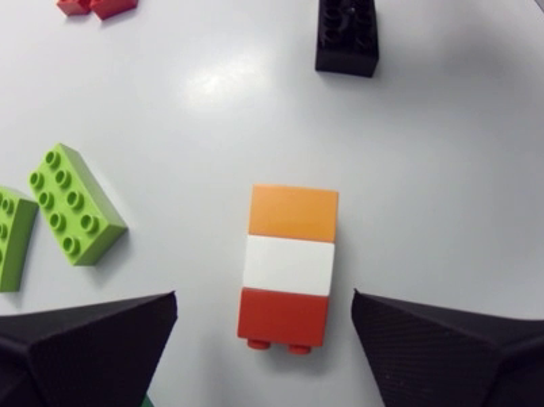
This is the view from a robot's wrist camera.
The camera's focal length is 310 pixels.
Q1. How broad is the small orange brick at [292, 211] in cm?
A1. 1.8 centimeters

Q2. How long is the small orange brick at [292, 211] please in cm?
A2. 3.1 centimeters

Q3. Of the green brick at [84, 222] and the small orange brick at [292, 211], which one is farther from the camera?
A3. the green brick

